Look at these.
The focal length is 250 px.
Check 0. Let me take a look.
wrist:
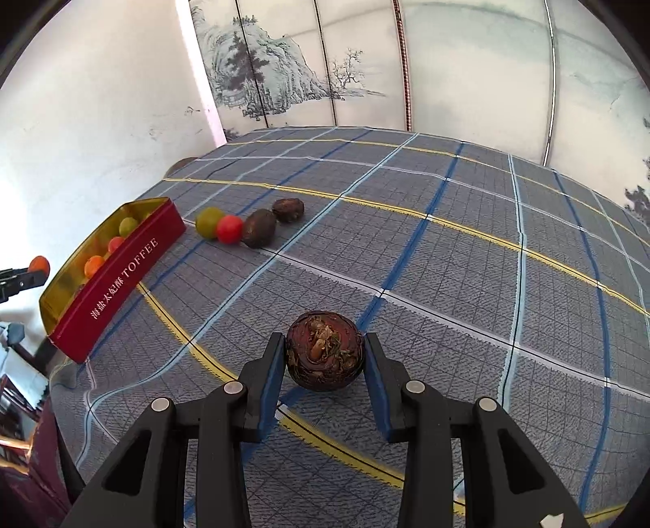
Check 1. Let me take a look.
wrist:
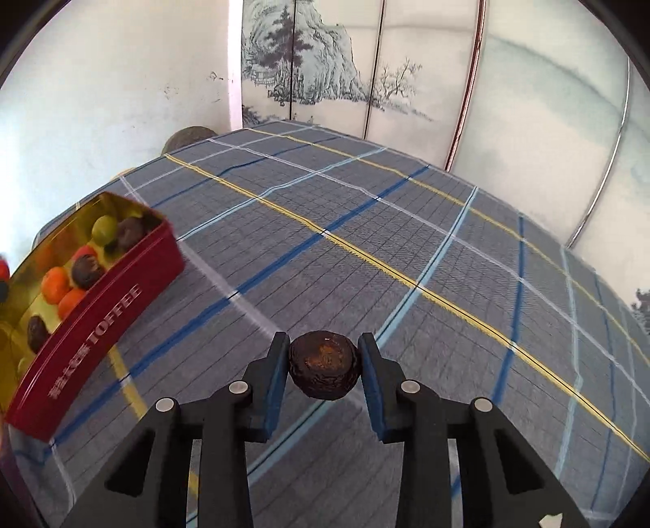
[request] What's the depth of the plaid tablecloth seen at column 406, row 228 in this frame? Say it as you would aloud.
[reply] Two hundred sixty-eight millimetres.
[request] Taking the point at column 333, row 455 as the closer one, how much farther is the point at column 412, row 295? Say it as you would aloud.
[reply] Eighty-six millimetres.
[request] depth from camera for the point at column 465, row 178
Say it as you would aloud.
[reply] Six hundred sixty-nine millimetres.
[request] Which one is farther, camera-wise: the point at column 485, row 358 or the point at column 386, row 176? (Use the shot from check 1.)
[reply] The point at column 386, row 176.
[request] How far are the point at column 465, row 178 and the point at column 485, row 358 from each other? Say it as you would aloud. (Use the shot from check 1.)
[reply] Seven hundred seventeen millimetres.
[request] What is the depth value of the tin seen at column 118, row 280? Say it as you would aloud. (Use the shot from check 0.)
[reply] Two hundred nine millimetres.
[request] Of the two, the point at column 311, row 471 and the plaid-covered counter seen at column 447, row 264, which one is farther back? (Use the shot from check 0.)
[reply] The plaid-covered counter seen at column 447, row 264.
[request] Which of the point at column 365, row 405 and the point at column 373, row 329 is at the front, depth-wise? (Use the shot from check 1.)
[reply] The point at column 365, row 405.
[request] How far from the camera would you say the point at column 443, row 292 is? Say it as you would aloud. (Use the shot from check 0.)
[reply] One hundred seventy millimetres.
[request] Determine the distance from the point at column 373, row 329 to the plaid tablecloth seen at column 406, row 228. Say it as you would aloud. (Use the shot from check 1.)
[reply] One hundred forty-two millimetres.
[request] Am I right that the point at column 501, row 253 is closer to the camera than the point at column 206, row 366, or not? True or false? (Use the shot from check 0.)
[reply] False.
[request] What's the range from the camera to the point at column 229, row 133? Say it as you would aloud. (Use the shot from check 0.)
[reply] One thousand five hundred forty-six millimetres.
